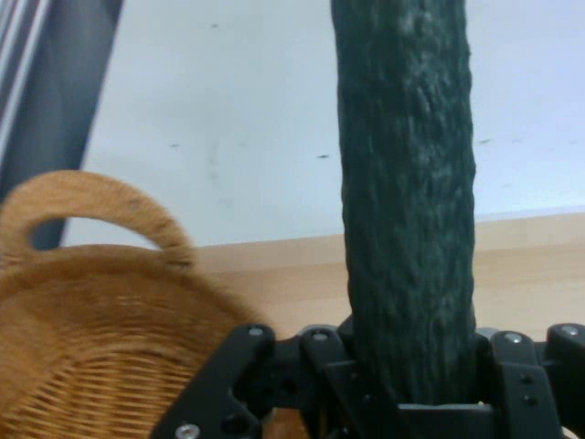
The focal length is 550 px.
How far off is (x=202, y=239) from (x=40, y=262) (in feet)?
0.38

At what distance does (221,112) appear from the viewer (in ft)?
1.43

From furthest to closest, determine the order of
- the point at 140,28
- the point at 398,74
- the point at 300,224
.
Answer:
the point at 140,28 → the point at 300,224 → the point at 398,74

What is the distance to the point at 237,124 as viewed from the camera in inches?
16.90

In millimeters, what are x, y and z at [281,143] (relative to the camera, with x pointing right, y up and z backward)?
(-9, 57, -418)

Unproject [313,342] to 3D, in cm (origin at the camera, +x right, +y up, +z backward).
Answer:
(0.5, -3.0, -13.3)

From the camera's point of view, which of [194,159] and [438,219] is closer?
[438,219]

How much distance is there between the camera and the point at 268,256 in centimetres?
37.5

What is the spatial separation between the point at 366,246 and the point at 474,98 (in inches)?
12.82

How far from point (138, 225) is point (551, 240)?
255 millimetres

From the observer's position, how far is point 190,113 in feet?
1.44

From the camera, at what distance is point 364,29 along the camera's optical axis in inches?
4.68

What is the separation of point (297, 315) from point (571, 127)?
0.23m

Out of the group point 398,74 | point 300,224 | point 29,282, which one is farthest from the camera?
point 300,224

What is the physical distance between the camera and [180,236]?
29.9 cm

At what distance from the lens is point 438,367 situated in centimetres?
12.5

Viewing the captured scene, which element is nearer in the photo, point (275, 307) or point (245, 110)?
point (275, 307)

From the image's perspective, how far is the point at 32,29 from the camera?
1.517ft

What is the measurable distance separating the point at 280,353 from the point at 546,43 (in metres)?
0.38

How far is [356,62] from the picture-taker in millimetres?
121

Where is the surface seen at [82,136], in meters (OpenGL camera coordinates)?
(-0.170, 0.067, -0.450)

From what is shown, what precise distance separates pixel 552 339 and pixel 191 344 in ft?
0.80

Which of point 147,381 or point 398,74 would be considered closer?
point 398,74
